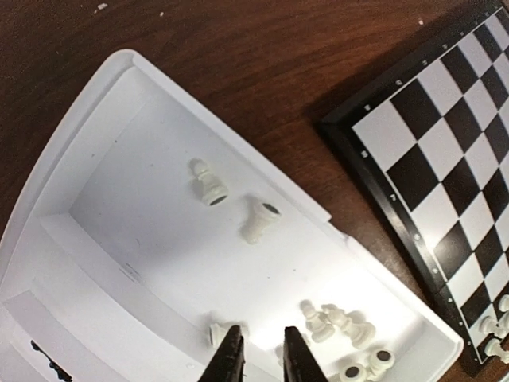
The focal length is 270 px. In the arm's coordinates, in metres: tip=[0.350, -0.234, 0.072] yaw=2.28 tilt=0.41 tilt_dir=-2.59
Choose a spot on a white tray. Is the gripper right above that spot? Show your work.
White tray: at (121, 268)
Where the gripper would land: (257, 285)
Gap right in the image ≈ -0.086 m
Gap up in the image ≈ 0.009 m
Image right, in the arm's axes = (cos(yaw), sin(yaw)) = (cos(2.28), sin(2.28)) = (-0.651, 0.759)
Image up, in the arm's axes = (-sin(yaw), cos(yaw)) = (-0.759, -0.651)
Move = gap right × image right + gap up × image up = -0.086 × (-0.651, 0.759) + 0.009 × (-0.759, -0.651) = (0.049, -0.071) m
New position = tip + move = (0.350, -0.234) + (0.049, -0.071) = (0.399, -0.305) m
Length of the move = √(0.049² + (-0.071)²) = 0.086 m
Lined up (within 0.02 m)? 0.086 ≥ 0.02, so no
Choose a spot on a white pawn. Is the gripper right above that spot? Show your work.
White pawn: at (215, 191)
Where the gripper would land: (257, 285)
Gap right in the image ≈ -0.023 m
Gap up in the image ≈ 0.056 m
Image right, in the arm's axes = (cos(yaw), sin(yaw)) = (cos(2.28), sin(2.28)) = (-0.651, 0.759)
Image up, in the arm's axes = (-sin(yaw), cos(yaw)) = (-0.759, -0.651)
Move = gap right × image right + gap up × image up = -0.023 × (-0.651, 0.759) + 0.056 × (-0.759, -0.651) = (-0.028, -0.054) m
New position = tip + move = (0.350, -0.234) + (-0.028, -0.054) = (0.322, -0.288) m
Length of the move = √((-0.028)² + (-0.054)²) = 0.061 m
Lined up (within 0.02 m)? 0.061 ≥ 0.02, so no
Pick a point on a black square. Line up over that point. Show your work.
Black square: at (414, 178)
Where the gripper would land: (257, 285)
Gap right in the image ≈ 0.095 m
Gap up in the image ≈ 0.065 m
Image right, in the arm's axes = (cos(yaw), sin(yaw)) = (cos(2.28), sin(2.28)) = (-0.651, 0.759)
Image up, in the arm's axes = (-sin(yaw), cos(yaw)) = (-0.759, -0.651)
Move = gap right × image right + gap up × image up = 0.095 × (-0.651, 0.759) + 0.065 × (-0.759, -0.651) = (-0.111, 0.030) m
New position = tip + move = (0.350, -0.234) + (-0.111, 0.030) = (0.239, -0.204) m
Length of the move = √((-0.111)² + 0.030²) = 0.115 m
Lined up to begin with (within 0.02 m)? 0.115 ≥ 0.02, so no
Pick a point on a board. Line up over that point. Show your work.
Board: at (421, 135)
Where the gripper would land: (257, 285)
Gap right in the image ≈ 0.103 m
Gap up in the image ≈ 0.092 m
Image right, in the arm's axes = (cos(yaw), sin(yaw)) = (cos(2.28), sin(2.28)) = (-0.651, 0.759)
Image up, in the arm's axes = (-sin(yaw), cos(yaw)) = (-0.759, -0.651)
Move = gap right × image right + gap up × image up = 0.103 × (-0.651, 0.759) + 0.092 × (-0.759, -0.651) = (-0.137, 0.018) m
New position = tip + move = (0.350, -0.234) + (-0.137, 0.018) = (0.213, -0.216) m
Length of the move = √((-0.137)² + 0.018²) = 0.138 m
Lined up to begin with (within 0.02 m)? 0.138 ≥ 0.02, so no
